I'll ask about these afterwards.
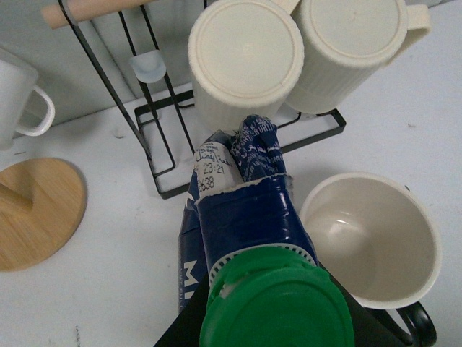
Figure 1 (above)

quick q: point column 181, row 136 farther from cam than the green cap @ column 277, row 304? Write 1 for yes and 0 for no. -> 1
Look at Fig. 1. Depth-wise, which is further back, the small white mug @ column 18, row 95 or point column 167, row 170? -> point column 167, row 170
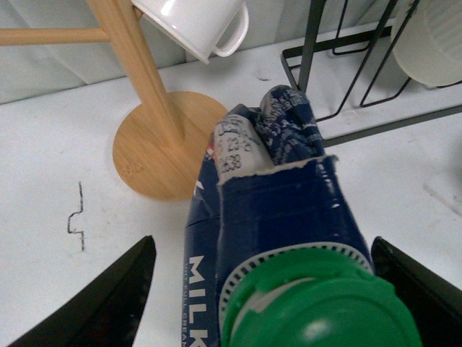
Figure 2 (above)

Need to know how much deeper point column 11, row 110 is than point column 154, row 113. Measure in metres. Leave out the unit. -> 0.10
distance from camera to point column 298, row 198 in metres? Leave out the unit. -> 0.06
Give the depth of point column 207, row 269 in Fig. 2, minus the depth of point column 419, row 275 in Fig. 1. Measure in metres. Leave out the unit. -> -0.07
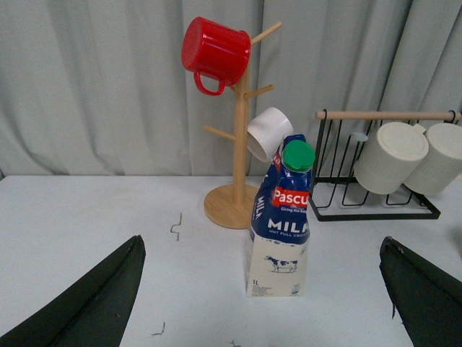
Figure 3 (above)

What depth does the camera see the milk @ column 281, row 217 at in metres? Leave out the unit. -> 0.30
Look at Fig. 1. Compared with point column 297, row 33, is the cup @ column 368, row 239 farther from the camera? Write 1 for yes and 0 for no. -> 1
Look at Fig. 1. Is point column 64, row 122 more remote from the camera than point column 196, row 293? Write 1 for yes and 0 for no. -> 1
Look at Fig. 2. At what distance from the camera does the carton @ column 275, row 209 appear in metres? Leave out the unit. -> 0.06
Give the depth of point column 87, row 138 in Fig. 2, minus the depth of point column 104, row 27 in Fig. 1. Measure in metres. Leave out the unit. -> 0.04
